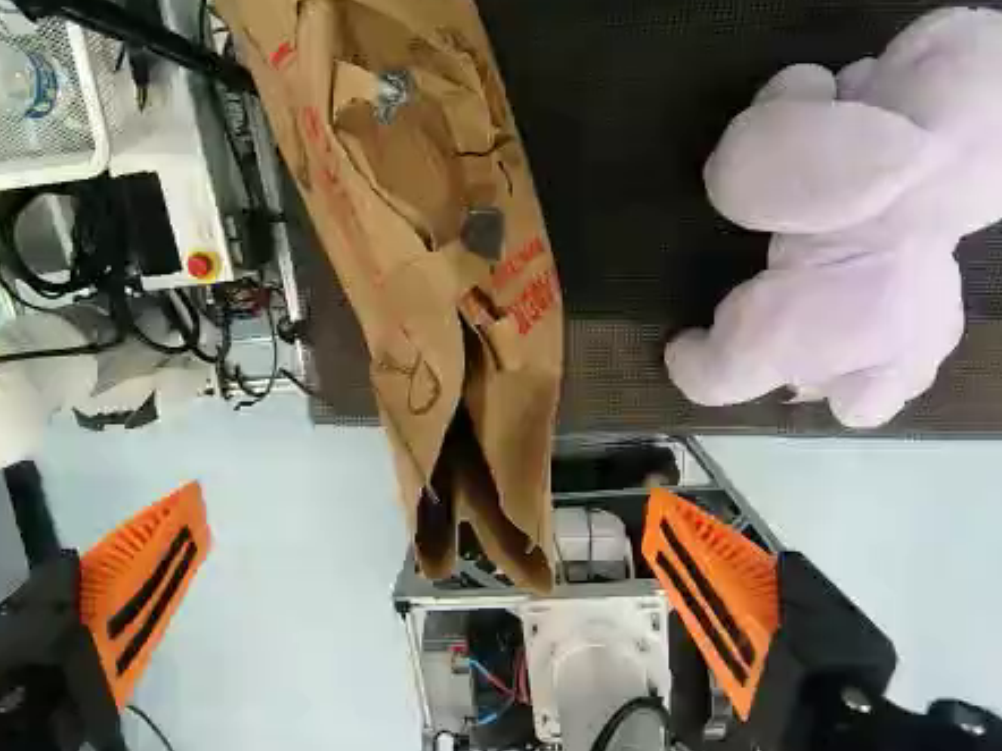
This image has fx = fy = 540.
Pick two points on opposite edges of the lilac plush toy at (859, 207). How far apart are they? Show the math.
Actual span: about 19.1 cm
Endpoints: (745, 109), (960, 294)
Span in the image = sqrt((960 - 745)^2 + (294 - 109)^2) = 284 px
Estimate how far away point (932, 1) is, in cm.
39.9
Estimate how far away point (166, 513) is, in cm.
15.4
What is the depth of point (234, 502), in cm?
143.4
